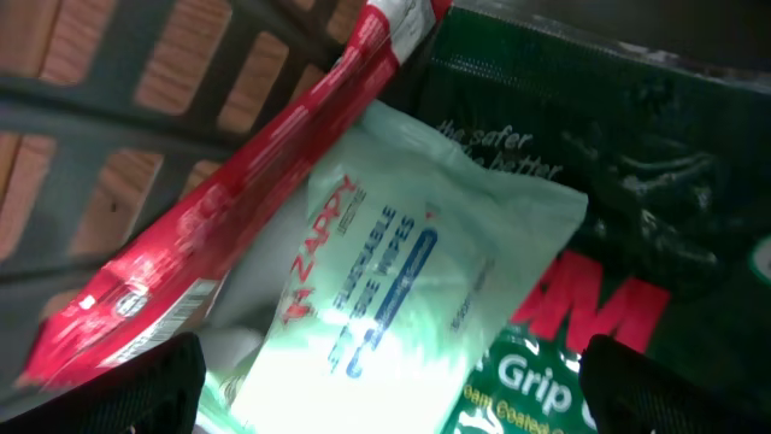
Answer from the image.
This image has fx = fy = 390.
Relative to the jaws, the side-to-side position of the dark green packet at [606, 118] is 6.9 centimeters right.
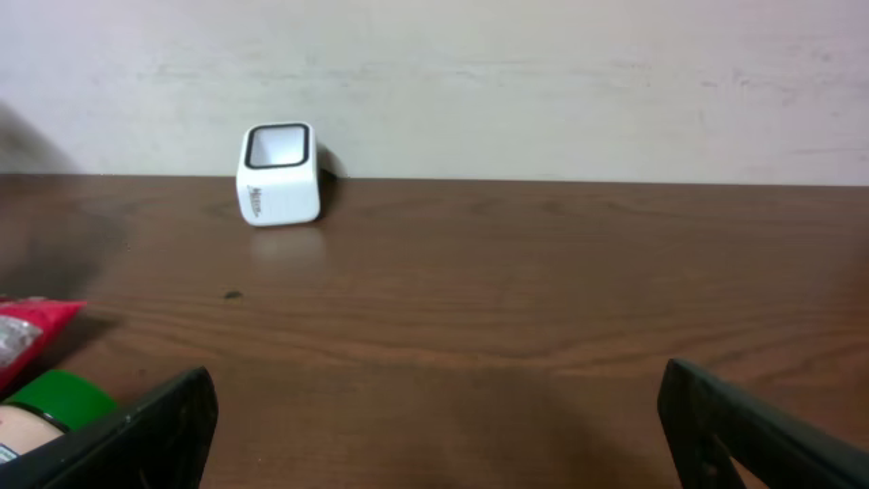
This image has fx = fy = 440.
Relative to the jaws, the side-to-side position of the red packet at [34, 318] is 28.8 centimeters left.
